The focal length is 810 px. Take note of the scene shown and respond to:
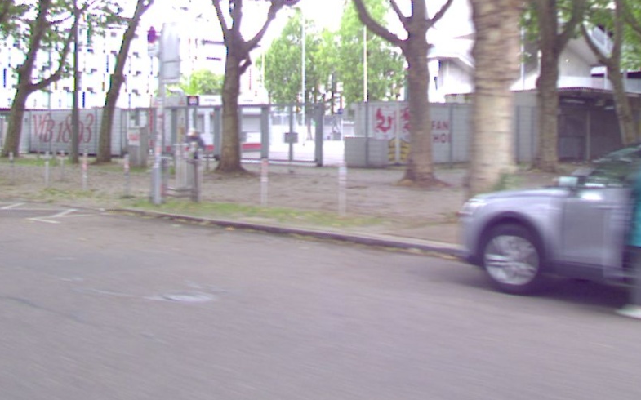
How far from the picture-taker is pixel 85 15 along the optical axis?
42.9m

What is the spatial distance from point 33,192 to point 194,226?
9485mm

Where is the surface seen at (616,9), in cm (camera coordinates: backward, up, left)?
(-3269, 765, -1224)

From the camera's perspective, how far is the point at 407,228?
13685 mm

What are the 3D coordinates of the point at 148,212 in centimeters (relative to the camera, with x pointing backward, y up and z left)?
(-1624, -21, 336)

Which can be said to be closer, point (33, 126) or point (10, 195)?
point (10, 195)

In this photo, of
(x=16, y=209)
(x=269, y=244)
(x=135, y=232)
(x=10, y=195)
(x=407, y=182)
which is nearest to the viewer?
(x=269, y=244)

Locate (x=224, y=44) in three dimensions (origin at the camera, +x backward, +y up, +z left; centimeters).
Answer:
(-2709, 506, 321)

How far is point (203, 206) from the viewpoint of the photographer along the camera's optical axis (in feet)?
58.8

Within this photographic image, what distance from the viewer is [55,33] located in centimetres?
4708

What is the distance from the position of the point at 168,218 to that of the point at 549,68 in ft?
196

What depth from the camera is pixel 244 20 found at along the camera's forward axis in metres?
27.3

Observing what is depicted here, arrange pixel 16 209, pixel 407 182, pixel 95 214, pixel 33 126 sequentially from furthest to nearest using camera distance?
pixel 33 126 → pixel 407 182 → pixel 16 209 → pixel 95 214

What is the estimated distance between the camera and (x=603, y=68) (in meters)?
32.7

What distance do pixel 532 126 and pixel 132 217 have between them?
23.7 metres

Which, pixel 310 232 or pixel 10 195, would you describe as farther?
pixel 10 195

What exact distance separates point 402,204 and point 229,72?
36.5 ft

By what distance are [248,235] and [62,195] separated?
961 centimetres

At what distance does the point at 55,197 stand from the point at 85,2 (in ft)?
76.3

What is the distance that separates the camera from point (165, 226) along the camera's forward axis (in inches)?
578

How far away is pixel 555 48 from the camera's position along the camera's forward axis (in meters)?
69.6

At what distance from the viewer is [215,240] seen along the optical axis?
41.8 ft

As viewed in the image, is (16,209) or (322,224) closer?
(322,224)
